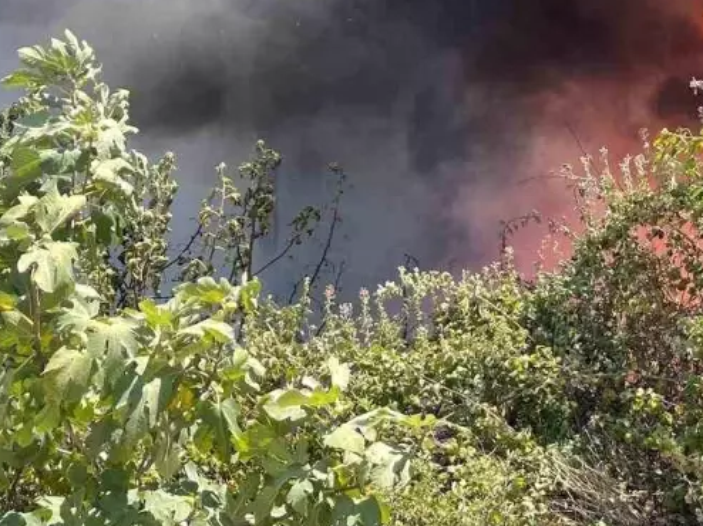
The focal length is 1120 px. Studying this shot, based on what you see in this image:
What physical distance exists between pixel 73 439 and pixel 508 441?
211 cm

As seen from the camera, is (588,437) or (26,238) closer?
(26,238)

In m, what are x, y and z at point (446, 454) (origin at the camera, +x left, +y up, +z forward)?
(-0.41, -0.79, 4.76)

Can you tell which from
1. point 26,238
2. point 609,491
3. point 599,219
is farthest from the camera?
point 599,219

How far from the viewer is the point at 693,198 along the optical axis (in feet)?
15.2

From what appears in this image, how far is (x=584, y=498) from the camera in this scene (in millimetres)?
4328

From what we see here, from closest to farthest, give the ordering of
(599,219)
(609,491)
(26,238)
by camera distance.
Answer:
1. (26,238)
2. (609,491)
3. (599,219)

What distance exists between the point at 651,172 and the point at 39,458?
3.16 meters

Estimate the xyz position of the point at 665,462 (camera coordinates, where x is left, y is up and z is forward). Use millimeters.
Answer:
(-1230, -782, 4347)

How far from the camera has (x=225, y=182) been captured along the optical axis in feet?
21.7

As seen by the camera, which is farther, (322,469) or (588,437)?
(588,437)

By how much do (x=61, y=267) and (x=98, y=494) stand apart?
1.99 ft

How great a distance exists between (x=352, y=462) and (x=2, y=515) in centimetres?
85

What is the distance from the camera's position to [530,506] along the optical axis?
411 centimetres

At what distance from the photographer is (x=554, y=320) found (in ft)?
17.0

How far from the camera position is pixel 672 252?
4.87m

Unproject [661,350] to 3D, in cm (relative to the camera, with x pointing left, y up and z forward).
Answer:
(-135, -38, 479)

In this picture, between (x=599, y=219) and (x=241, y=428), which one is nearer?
(x=241, y=428)

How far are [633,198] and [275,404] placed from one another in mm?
2770

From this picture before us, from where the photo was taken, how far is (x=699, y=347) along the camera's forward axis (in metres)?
4.40

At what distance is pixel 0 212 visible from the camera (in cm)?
304

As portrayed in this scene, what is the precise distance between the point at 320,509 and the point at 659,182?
9.35 feet

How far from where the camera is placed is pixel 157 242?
6321mm
